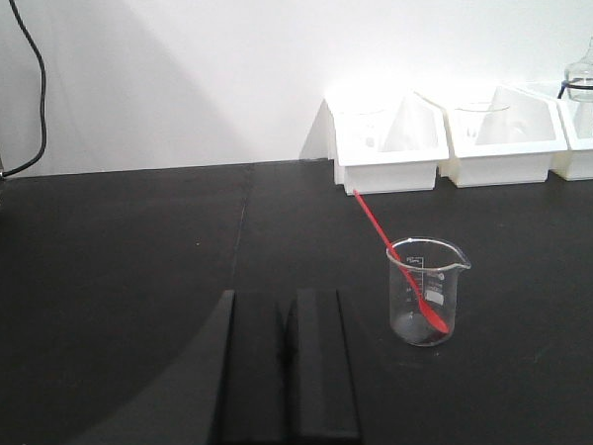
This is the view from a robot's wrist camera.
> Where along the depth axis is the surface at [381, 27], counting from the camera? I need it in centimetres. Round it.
Depth: 82 centimetres.
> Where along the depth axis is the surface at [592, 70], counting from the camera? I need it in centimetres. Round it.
Depth: 71 centimetres.
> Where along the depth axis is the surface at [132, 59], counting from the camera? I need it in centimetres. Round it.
Depth: 82 centimetres.
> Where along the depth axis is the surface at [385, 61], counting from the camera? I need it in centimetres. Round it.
Depth: 84 centimetres.
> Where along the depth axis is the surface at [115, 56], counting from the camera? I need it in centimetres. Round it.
Depth: 82 centimetres.
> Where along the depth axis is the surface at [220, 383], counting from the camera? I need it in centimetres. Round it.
Depth: 8 centimetres.
